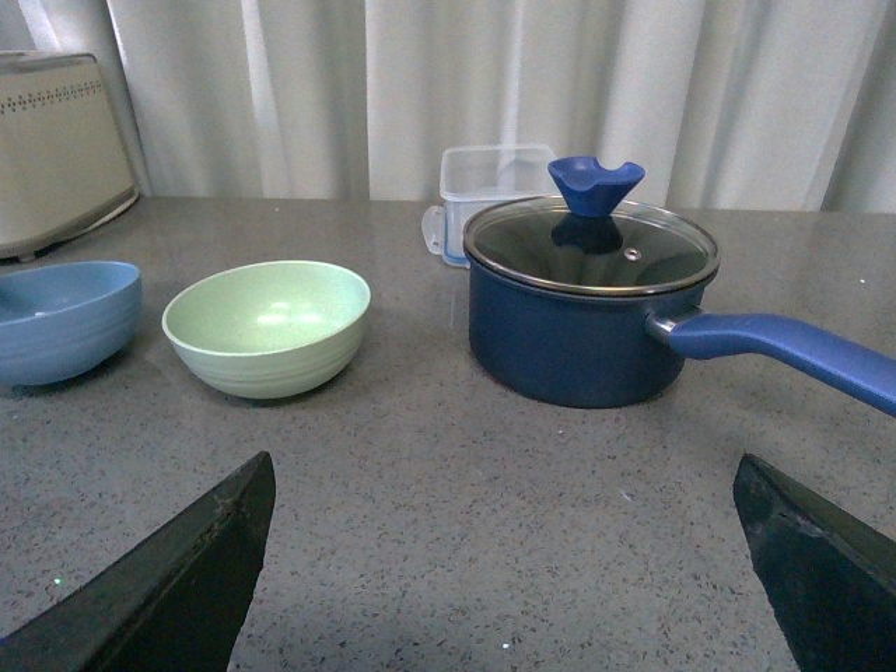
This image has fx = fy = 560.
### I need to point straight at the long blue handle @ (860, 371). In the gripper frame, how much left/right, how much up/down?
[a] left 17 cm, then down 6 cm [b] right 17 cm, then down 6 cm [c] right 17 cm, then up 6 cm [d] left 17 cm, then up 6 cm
b

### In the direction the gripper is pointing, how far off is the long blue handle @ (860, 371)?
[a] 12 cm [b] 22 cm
a

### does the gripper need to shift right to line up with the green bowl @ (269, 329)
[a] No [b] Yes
a

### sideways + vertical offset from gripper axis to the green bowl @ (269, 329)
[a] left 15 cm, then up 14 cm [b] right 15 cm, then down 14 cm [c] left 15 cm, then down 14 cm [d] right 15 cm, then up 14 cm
c

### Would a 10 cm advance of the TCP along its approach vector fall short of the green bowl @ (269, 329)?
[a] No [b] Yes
b

